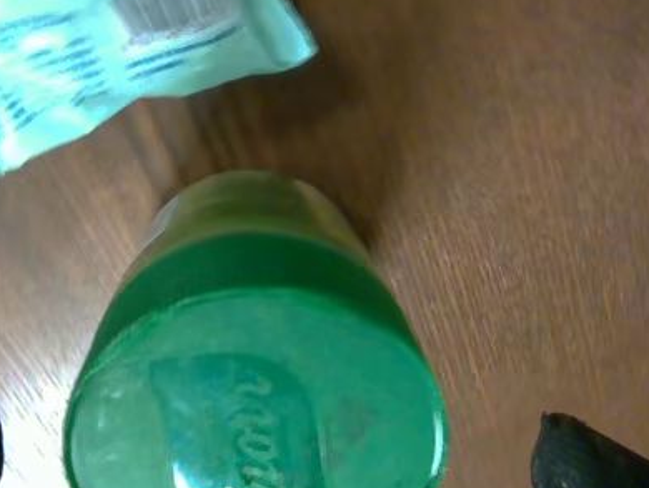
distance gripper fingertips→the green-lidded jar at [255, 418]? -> 0.5 in.
